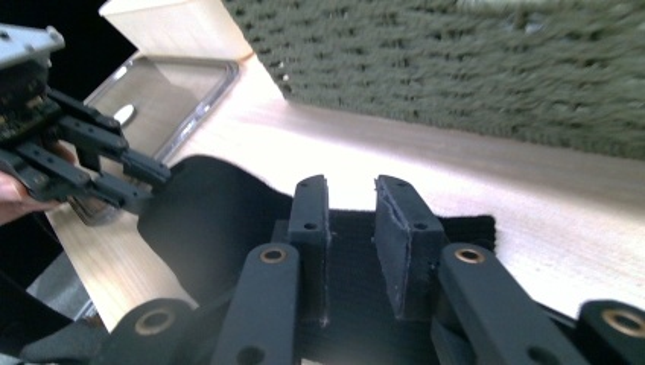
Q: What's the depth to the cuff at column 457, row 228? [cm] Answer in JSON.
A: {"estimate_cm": 13.8}
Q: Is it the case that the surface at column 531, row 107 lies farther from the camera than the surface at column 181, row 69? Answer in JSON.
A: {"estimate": false}
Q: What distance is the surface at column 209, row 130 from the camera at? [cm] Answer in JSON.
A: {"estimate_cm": 29.5}
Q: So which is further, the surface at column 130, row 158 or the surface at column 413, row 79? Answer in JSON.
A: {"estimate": "surface at column 130, row 158"}
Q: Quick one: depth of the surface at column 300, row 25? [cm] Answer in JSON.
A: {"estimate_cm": 18.4}
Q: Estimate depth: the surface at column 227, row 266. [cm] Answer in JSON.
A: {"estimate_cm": 18.9}
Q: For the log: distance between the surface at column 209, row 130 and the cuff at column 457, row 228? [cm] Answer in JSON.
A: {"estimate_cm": 23.3}
